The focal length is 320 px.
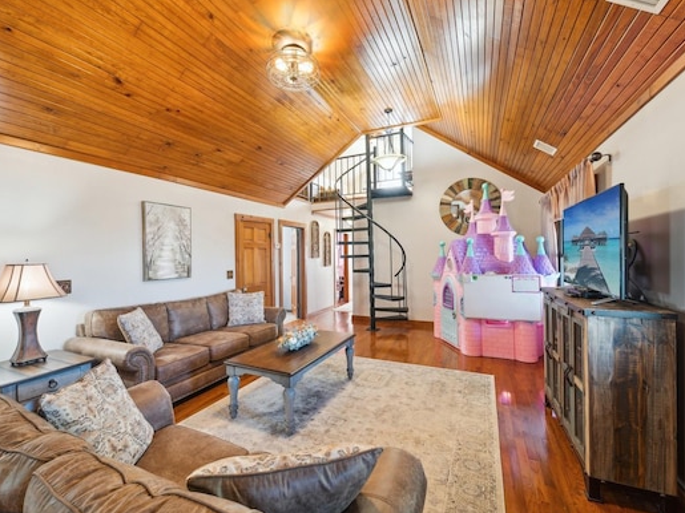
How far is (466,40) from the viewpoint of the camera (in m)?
2.42

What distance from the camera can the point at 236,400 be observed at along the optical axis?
2646mm

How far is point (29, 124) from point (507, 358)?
17.6ft

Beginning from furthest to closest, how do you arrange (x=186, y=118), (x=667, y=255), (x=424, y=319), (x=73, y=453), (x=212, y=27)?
(x=424, y=319) > (x=186, y=118) > (x=212, y=27) > (x=667, y=255) > (x=73, y=453)

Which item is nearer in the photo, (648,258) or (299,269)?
(648,258)

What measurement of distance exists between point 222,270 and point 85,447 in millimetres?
3902

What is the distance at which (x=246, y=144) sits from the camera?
12.8 feet

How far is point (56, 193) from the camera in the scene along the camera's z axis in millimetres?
2846

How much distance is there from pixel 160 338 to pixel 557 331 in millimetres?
3557

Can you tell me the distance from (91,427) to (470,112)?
420 centimetres

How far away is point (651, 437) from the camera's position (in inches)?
65.7

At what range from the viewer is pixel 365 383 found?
329 centimetres

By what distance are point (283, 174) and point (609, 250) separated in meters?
4.13

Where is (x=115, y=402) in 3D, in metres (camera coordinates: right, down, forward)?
(-1.02, 0.66, 1.44)

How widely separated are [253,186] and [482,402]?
406cm

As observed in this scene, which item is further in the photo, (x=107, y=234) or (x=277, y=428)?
(x=107, y=234)

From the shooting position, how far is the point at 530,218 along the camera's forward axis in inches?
211

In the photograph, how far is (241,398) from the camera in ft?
9.99

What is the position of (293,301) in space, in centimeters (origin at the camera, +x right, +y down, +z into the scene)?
(-107, 96, 692)

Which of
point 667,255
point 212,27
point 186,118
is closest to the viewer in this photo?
point 667,255

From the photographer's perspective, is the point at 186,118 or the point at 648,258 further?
the point at 186,118

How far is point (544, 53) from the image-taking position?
2.22 m

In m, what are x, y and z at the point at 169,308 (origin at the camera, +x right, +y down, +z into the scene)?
(-1.95, 0.59, 3.61)
